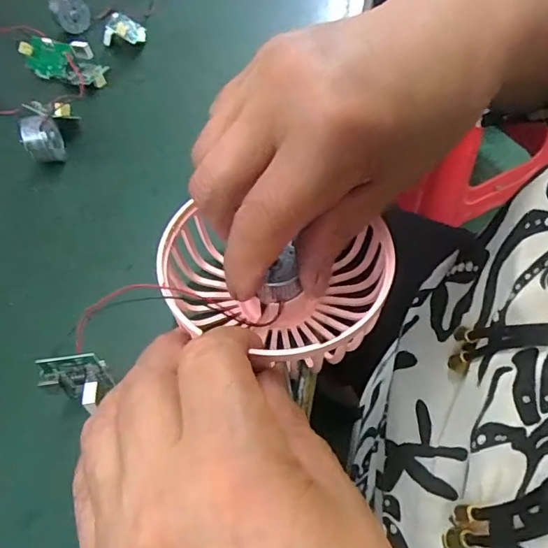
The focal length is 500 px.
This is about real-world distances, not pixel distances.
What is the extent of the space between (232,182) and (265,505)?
10.3cm

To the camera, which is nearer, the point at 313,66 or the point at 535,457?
the point at 313,66

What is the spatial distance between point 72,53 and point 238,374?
0.266m

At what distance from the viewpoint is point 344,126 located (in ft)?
0.504

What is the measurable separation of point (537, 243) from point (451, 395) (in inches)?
3.46

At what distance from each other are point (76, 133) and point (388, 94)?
195 mm

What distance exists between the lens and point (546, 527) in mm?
164

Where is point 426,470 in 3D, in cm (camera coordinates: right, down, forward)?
(7.8, 10.1, 25.7)

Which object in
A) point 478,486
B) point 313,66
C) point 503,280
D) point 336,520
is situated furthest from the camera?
point 503,280

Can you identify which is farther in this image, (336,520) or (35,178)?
(35,178)

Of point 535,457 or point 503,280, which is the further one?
point 503,280

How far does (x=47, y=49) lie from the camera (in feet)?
1.027

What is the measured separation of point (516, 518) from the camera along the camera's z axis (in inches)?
6.95

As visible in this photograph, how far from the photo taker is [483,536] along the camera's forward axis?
0.191 metres

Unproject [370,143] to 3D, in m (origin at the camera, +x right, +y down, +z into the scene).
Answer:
(0.031, -0.041, 0.158)

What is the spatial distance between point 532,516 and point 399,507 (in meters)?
0.106

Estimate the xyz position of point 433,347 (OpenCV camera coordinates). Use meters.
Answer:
(0.092, 0.042, 0.291)

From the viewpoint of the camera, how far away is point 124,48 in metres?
0.332

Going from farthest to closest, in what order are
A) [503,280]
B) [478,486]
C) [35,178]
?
[35,178] → [503,280] → [478,486]

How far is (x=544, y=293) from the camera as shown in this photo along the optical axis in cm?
20.9

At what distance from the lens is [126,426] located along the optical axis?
14.2cm

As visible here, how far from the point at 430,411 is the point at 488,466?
0.209ft

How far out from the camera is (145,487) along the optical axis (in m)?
0.126
